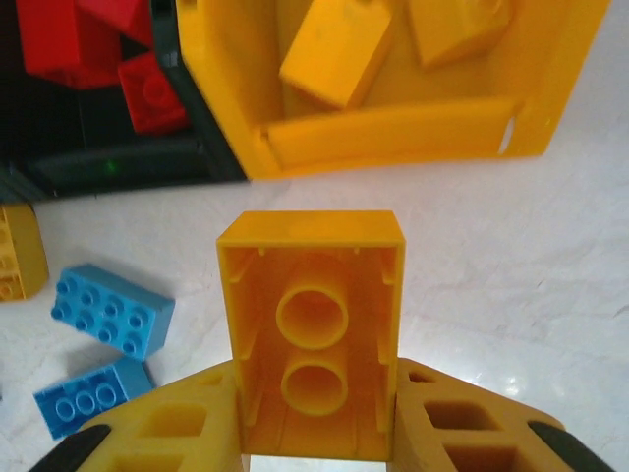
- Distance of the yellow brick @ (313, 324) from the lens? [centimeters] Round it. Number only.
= 8
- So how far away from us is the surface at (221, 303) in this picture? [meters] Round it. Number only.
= 0.22
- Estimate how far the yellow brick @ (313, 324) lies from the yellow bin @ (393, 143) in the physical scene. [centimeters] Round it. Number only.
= 9
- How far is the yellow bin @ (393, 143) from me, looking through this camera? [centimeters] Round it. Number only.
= 15
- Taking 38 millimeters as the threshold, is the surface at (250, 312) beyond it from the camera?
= Yep.
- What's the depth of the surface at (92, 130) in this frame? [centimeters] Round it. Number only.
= 22
